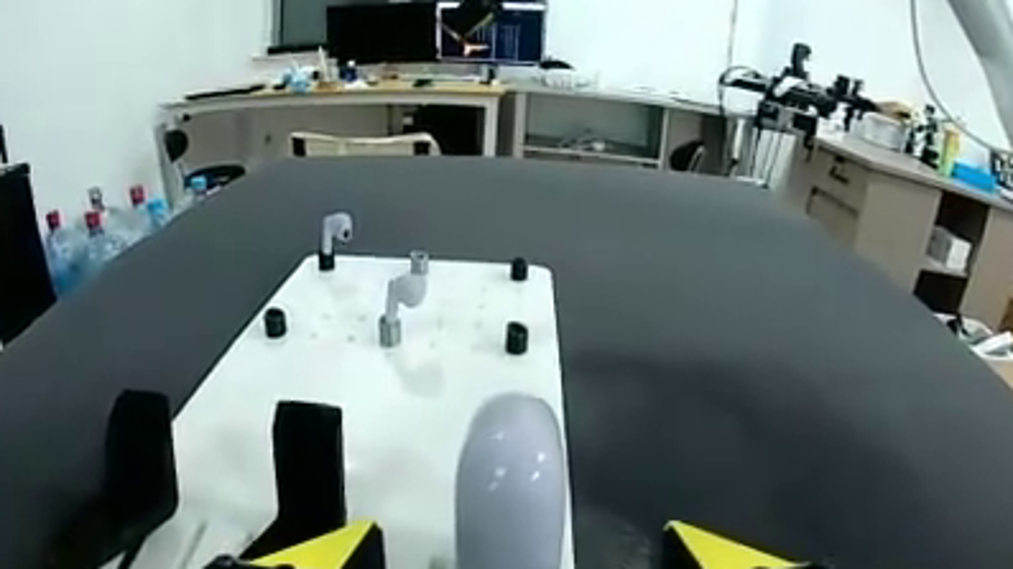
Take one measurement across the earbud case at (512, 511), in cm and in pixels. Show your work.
Real size ≈ 2.2 cm
Edges: (455, 511), (565, 511)
Size in the image = 565 - 455 = 110 px
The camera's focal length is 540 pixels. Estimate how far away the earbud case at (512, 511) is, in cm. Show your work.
Depth = focal length × real size / size in the image = 540 × 2.2 / 110 = 10.8 cm
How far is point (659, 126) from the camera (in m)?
2.480
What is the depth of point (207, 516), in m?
0.147
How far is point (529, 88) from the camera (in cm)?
219.2
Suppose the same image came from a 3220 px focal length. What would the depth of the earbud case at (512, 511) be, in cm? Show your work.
Depth = focal length × real size / size in the image = 3220 × 2.2 / 110 = 64.4 cm
